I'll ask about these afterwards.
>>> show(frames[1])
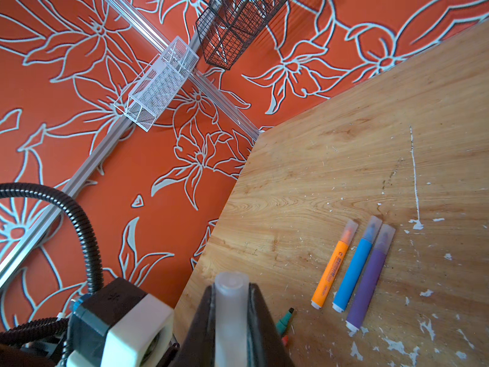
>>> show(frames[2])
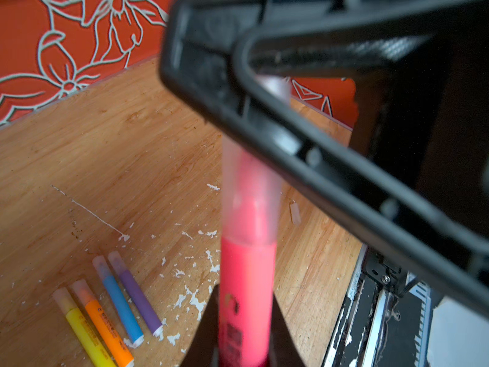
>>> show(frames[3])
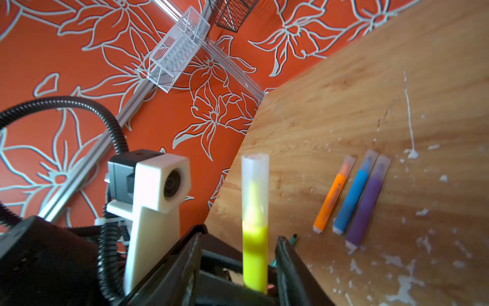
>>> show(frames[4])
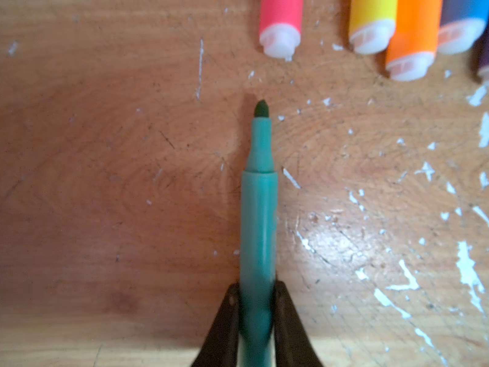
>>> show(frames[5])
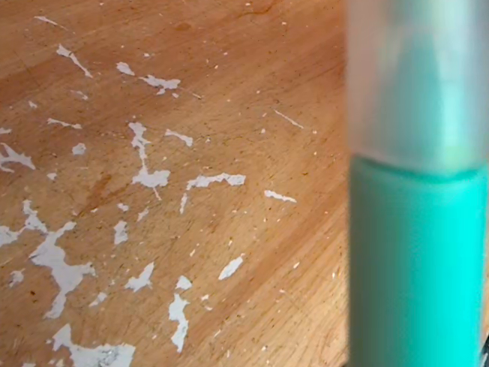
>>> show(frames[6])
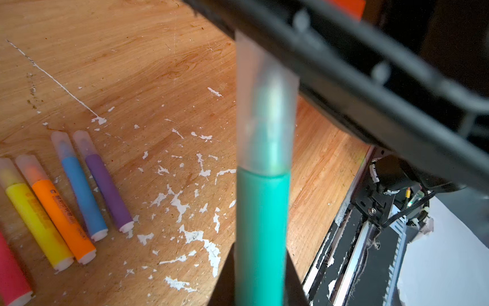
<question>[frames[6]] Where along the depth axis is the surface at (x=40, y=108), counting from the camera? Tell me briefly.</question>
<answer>The camera is 26.2cm from the surface at (x=40, y=108).</answer>
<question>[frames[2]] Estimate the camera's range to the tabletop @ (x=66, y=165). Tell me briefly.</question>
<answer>39.0cm from the camera.</answer>
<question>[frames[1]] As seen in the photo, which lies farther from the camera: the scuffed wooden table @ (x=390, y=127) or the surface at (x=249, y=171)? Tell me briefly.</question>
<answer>The surface at (x=249, y=171) is further.</answer>
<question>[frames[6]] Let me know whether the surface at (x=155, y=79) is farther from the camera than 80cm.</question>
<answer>No.</answer>
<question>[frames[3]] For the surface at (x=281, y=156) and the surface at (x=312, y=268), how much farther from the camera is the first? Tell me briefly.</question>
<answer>My estimate is 21.4cm.</answer>
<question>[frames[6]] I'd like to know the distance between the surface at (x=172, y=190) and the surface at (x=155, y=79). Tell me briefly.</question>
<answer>They're about 18.0cm apart.</answer>
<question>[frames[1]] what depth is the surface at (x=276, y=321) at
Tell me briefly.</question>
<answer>About 35.0cm.</answer>
